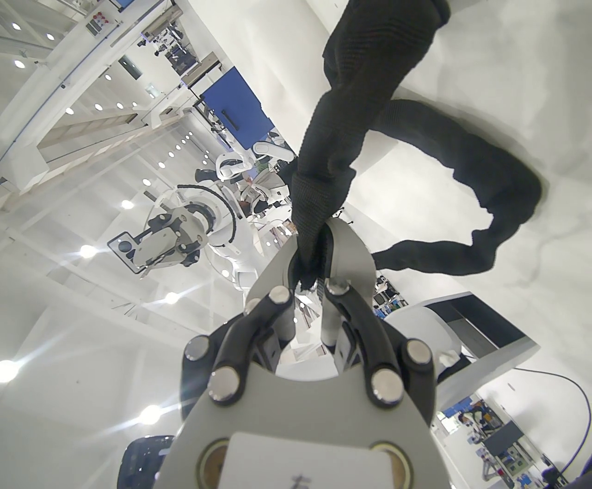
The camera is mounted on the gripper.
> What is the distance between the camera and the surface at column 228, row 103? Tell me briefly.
Somewhere near 1.34 m.
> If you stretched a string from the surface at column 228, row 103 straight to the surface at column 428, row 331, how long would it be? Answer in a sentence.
I'd say 1.51 m.
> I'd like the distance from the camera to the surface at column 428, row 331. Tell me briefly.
0.54 m.
